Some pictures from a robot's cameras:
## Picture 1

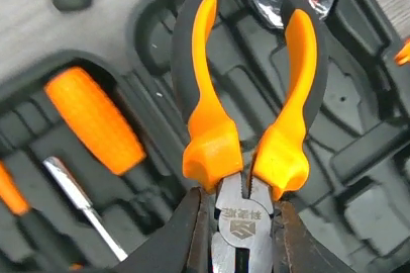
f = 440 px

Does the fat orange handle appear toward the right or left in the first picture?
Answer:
Left.
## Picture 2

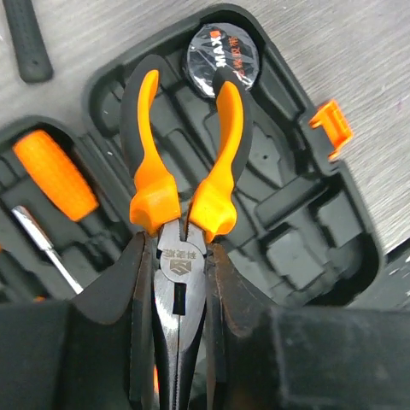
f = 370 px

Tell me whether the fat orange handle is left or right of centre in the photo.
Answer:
Left.
